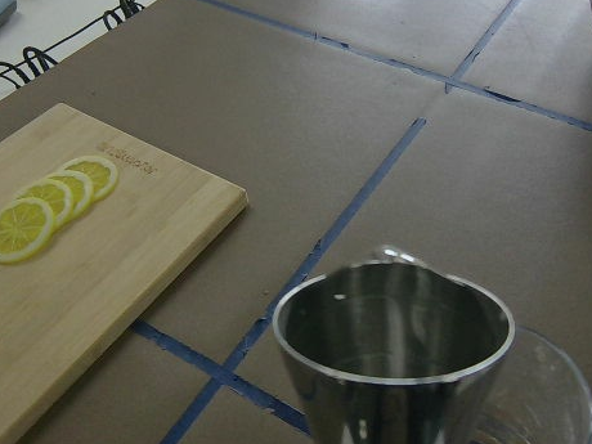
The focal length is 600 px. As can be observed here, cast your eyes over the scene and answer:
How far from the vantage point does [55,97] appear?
65.5 centimetres

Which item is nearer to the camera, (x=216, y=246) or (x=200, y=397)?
(x=200, y=397)

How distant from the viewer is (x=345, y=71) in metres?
0.655

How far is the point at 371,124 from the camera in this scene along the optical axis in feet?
1.948

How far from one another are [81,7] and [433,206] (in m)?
0.746

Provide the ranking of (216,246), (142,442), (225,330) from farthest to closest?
(216,246) → (225,330) → (142,442)

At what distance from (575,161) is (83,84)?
1.699ft

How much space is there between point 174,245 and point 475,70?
379 mm

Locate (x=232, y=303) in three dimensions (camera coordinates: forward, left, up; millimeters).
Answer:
(468, 49, -62)

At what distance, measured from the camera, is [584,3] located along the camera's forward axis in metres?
0.719

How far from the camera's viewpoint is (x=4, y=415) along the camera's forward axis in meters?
0.405

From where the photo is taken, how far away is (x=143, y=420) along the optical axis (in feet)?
1.352

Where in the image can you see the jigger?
[391, 379]

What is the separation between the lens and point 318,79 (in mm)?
647

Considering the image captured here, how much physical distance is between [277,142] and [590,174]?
0.966 feet

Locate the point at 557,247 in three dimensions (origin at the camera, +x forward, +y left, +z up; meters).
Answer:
(0.477, -0.214, -0.021)

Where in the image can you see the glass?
(534, 439)

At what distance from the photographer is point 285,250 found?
0.497 meters

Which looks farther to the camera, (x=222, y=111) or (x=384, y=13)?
(x=384, y=13)
